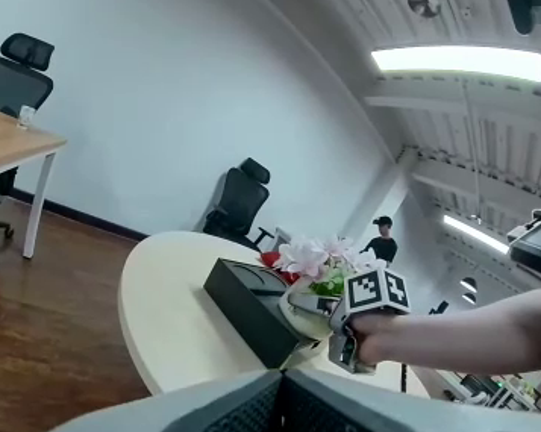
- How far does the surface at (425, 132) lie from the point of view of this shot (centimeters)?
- That's 290.4 centimeters.
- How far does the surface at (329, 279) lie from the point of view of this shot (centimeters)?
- 36.6 centimeters from the camera.
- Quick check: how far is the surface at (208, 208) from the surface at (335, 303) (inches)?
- approx 85.6 inches
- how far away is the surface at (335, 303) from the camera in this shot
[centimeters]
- The depth is 34.1 centimeters.
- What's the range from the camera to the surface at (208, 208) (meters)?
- 2.370 meters.
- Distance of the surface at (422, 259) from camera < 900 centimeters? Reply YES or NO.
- YES.
